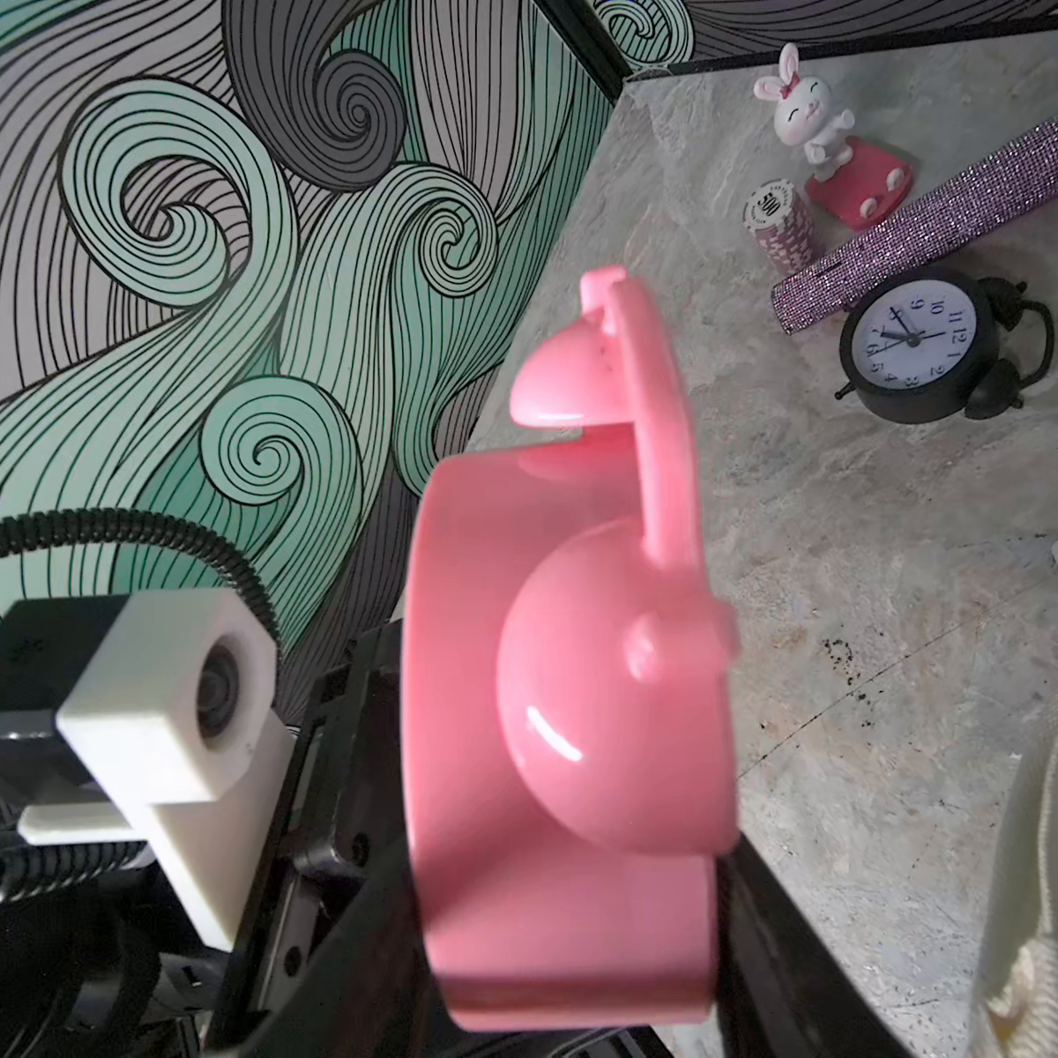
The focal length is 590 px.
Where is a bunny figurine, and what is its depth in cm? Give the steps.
Pixel: (803, 122)
Edge pixels: (774, 77), (846, 161)
Apparent size = √((846 - 774)² + (161 - 77)²) = 111 px
Physical size ≈ 8.6 cm
Distance = focal length · physical size / apparent size = 590 · 8.6 / 111 = 45.7 cm
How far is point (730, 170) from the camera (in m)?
0.556
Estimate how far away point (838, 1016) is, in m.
0.061
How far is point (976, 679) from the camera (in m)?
0.348
